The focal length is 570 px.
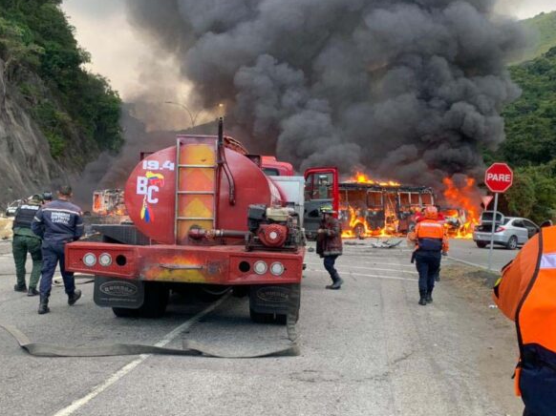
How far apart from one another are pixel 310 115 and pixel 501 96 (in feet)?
41.3

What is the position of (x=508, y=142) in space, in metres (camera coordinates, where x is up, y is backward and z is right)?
(5.62, -50.79, 19.91)

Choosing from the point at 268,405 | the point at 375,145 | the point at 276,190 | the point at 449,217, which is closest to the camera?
the point at 268,405

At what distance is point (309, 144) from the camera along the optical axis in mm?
34832

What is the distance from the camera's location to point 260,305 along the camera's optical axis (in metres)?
6.32

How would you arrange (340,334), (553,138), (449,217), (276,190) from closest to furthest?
(340,334) → (276,190) → (449,217) → (553,138)

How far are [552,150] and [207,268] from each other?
47.8 m

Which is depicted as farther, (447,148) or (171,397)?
(447,148)

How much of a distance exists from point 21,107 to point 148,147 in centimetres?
2540

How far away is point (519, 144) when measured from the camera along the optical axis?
49868 millimetres

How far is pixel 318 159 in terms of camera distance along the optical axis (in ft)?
111

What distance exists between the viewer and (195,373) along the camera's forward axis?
472 cm

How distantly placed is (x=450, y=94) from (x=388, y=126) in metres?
4.25

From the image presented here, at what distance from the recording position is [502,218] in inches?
942

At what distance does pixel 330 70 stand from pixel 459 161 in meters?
10.5

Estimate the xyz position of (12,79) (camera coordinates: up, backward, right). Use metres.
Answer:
(8.18, -36.02, -16.88)

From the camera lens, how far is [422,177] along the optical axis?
35.0 meters

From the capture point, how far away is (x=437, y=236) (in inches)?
354

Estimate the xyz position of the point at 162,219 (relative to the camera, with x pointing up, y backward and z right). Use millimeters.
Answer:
(-141, -6638, -1349)

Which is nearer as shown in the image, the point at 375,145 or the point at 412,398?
the point at 412,398

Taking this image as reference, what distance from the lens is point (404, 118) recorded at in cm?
3649

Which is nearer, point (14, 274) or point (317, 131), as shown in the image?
point (14, 274)

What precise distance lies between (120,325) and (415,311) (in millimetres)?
4350
